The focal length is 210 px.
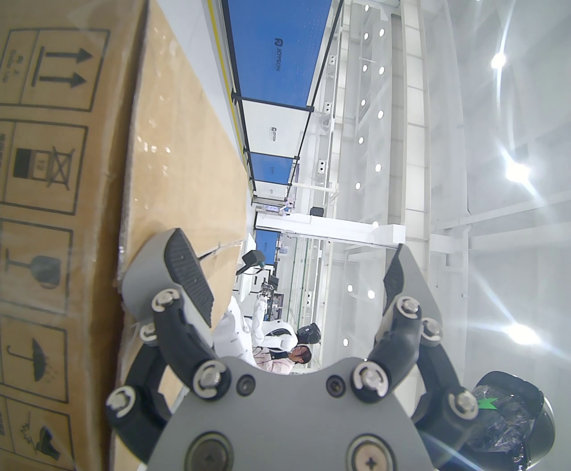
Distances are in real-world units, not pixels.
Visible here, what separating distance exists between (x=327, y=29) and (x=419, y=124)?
155.29 inches

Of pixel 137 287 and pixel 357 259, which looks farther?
pixel 357 259

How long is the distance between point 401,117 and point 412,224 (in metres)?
2.767

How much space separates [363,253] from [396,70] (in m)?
4.984

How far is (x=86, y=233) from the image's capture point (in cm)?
7.5

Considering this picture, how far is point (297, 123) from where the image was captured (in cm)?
318.3

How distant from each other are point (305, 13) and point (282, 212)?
488.4 centimetres

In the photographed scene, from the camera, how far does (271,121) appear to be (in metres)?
3.203

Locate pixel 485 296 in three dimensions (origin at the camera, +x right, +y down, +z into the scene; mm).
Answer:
(3527, 1113, 3680)

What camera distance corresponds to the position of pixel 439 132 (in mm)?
4682

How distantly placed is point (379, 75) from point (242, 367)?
25.521ft

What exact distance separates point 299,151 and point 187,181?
401.2 centimetres

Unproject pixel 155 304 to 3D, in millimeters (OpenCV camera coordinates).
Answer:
(-51, 25, 77)

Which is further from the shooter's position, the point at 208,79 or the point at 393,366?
the point at 208,79

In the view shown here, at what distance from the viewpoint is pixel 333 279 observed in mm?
6780

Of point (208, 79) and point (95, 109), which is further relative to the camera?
point (208, 79)

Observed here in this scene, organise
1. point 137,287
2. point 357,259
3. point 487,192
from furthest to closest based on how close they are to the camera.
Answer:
point 357,259 → point 487,192 → point 137,287

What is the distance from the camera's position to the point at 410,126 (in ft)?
16.156

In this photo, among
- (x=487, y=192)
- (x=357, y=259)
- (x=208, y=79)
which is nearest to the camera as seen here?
(x=208, y=79)

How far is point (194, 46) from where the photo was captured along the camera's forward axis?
1.642m

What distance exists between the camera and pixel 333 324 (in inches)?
257.77

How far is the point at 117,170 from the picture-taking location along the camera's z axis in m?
0.079

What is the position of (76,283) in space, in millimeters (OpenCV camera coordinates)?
(-81, 18, 75)
